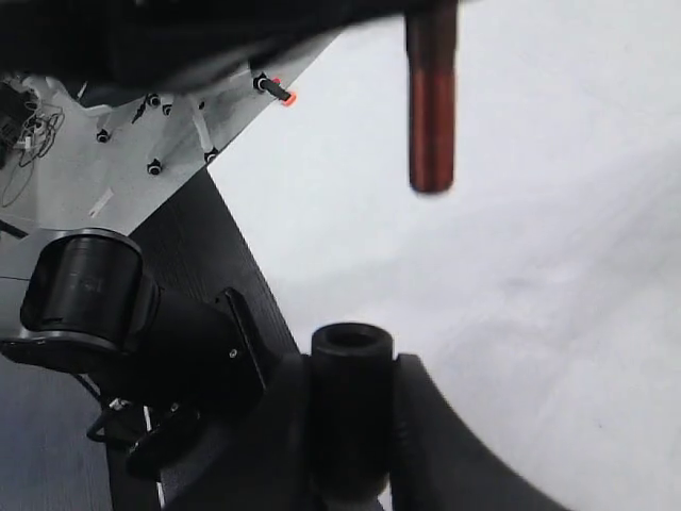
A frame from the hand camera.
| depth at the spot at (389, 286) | 0.366 m |
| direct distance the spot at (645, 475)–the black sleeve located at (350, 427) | 0.211 m |
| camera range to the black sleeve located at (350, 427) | 0.108 m |
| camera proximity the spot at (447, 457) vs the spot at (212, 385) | the spot at (447, 457) |
